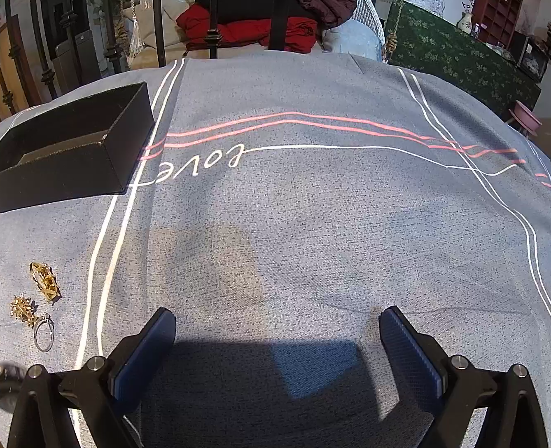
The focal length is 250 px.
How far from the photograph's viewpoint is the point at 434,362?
60mm

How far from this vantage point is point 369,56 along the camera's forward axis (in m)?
0.788

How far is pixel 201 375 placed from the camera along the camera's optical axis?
8.8cm

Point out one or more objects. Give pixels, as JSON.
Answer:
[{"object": "black box", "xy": [59, 176]}]

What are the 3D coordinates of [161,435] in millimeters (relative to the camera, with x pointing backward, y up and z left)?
(-68, -85, 47)

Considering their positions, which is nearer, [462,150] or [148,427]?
[148,427]

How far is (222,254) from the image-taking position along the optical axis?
121 millimetres

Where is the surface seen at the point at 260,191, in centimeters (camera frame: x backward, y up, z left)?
(-14.3, 1.8, 0.8)

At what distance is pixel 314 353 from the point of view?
3.72 inches

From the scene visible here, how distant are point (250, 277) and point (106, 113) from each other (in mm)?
210

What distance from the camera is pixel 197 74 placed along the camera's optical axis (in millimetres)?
246

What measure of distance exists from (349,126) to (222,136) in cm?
10.1

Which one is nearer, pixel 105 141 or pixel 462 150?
pixel 105 141

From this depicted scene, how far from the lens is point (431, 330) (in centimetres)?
10.0

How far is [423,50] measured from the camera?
129.5 centimetres

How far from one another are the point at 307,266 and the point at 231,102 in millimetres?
165

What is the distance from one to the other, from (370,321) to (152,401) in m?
0.103

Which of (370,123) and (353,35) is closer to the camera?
(370,123)
